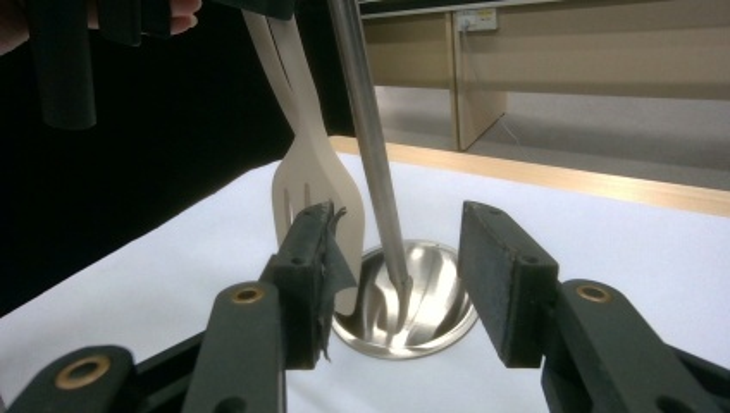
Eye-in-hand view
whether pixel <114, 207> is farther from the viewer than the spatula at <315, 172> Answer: yes
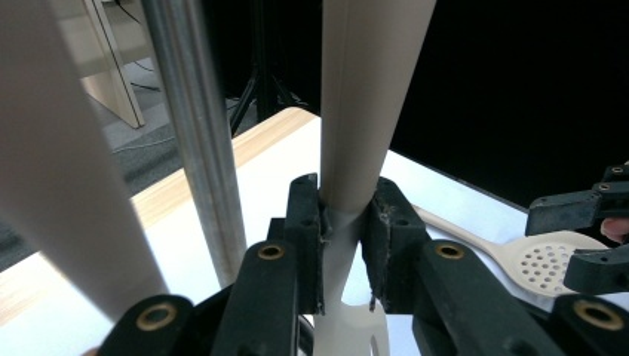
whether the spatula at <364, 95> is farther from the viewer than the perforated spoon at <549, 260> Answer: no
